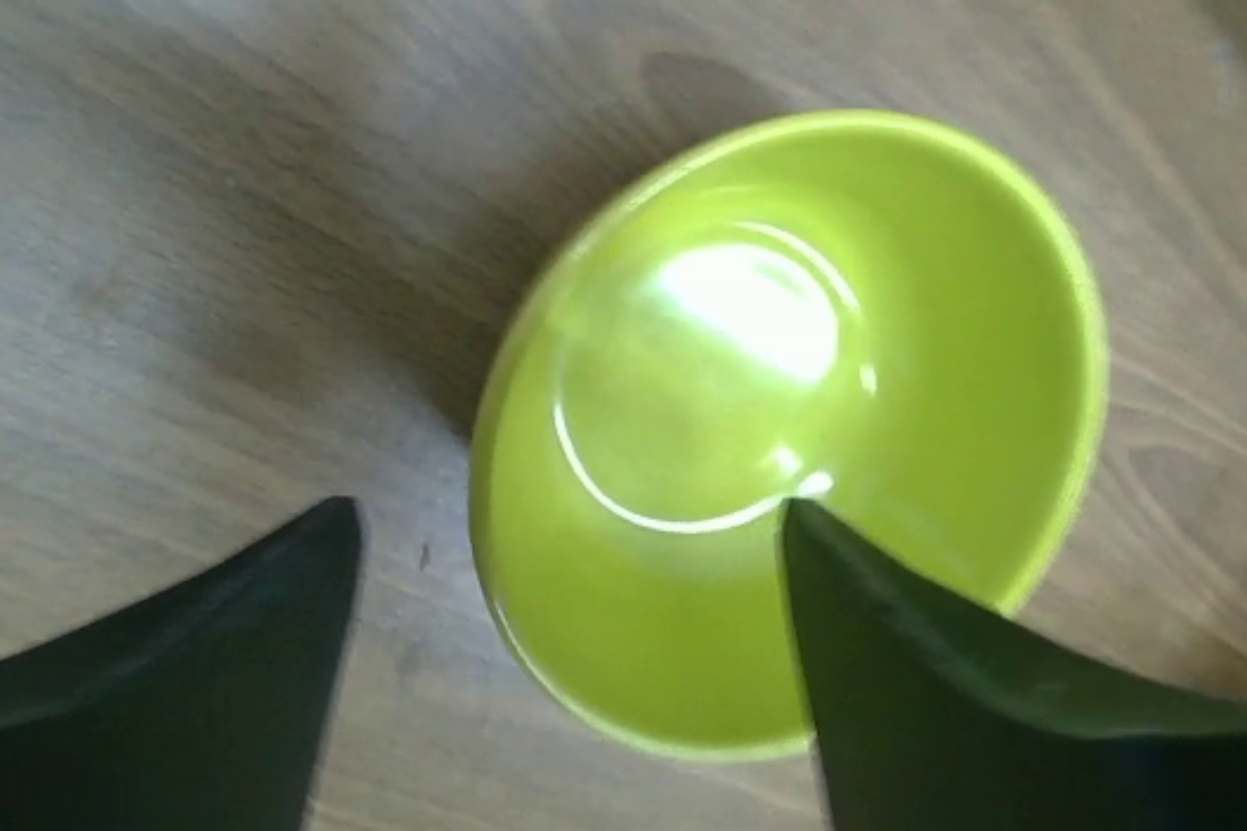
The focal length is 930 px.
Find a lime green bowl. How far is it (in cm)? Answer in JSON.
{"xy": [841, 310], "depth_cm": 18.6}
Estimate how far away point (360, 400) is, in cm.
17.5
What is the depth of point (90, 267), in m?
0.153
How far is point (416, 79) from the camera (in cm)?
15.9
